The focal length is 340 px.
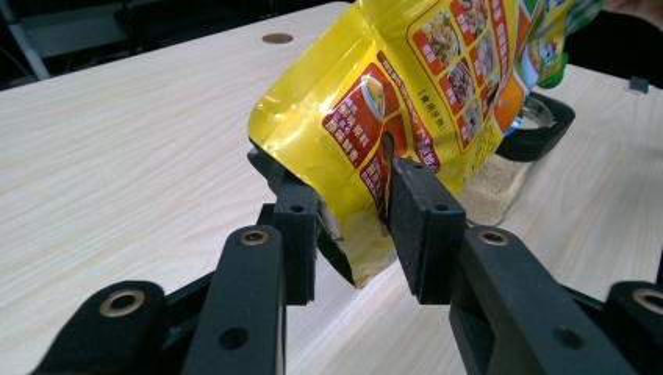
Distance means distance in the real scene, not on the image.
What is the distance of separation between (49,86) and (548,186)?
544 millimetres

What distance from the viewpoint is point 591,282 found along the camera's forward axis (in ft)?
0.742

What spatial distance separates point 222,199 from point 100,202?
9.4 centimetres

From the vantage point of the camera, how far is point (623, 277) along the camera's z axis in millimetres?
230

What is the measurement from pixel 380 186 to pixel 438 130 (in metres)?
0.030

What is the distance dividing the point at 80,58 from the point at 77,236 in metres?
1.798

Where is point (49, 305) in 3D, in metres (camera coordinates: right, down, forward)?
(-0.166, 0.070, 0.199)

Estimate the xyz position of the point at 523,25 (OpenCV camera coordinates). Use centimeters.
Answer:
(8.1, -6.7, 14.0)

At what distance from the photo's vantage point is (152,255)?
0.748 feet

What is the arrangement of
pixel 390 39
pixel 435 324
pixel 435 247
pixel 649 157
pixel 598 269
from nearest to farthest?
1. pixel 435 247
2. pixel 390 39
3. pixel 435 324
4. pixel 598 269
5. pixel 649 157

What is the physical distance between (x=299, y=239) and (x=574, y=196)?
30.3 centimetres

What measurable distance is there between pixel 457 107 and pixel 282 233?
77mm

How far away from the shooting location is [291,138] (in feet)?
0.313

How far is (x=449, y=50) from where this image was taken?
0.107 meters

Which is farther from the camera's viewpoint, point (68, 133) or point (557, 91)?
point (557, 91)

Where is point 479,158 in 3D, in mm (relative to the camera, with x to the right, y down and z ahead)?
(64, -12, 144)

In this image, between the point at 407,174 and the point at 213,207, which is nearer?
the point at 407,174

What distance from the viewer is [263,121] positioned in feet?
0.319

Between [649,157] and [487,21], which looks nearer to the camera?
[487,21]

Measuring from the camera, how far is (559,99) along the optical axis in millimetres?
423

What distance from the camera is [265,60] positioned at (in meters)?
0.473

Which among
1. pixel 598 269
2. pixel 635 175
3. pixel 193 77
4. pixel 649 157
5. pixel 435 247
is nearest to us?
pixel 435 247

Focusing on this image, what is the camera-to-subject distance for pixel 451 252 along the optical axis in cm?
7.9
